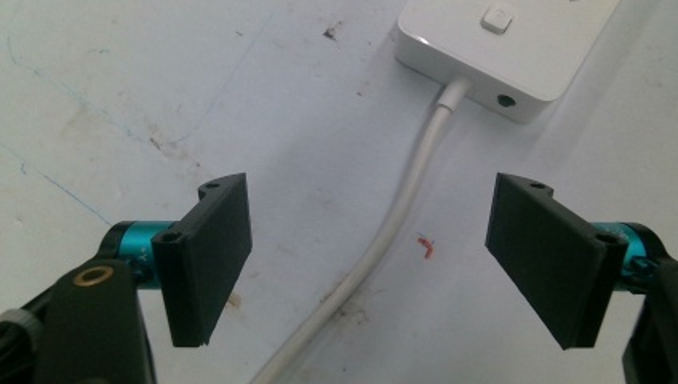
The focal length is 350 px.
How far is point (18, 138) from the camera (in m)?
0.23
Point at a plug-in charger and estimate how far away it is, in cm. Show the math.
Position in the image: (509, 44)
Edges: (402, 60), (582, 60)
Size in the image = 582 − 402 = 180 px
Actual size ≈ 8.5 cm
Distance = focal length × actual size / size in the image = 350 × 8.5 / 180 = 16.5 cm
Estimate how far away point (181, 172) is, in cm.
21.0
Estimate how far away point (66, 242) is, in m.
0.21
